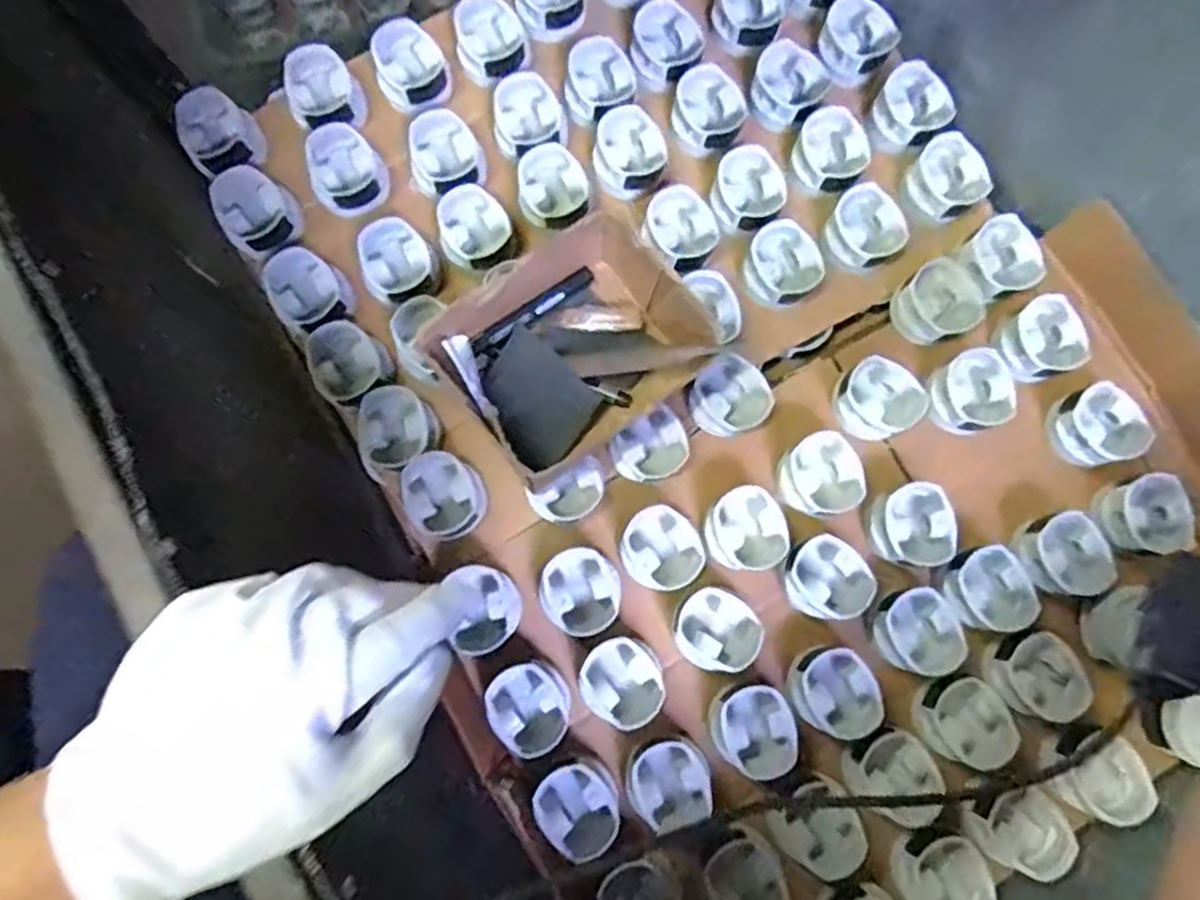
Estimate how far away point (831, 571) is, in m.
0.668
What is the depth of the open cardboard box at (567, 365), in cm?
65.9
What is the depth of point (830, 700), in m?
0.650
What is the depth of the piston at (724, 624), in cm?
67.6
